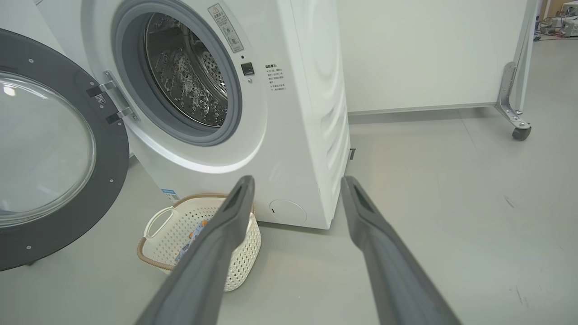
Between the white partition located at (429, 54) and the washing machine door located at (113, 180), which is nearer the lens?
the washing machine door
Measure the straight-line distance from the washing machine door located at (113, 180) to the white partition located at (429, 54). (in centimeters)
107.8 cm
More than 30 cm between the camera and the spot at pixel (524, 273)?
yes
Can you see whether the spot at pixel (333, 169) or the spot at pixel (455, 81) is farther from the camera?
the spot at pixel (455, 81)
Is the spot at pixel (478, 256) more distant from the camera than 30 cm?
yes
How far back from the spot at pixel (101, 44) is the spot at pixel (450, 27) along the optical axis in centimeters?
24.8 cm
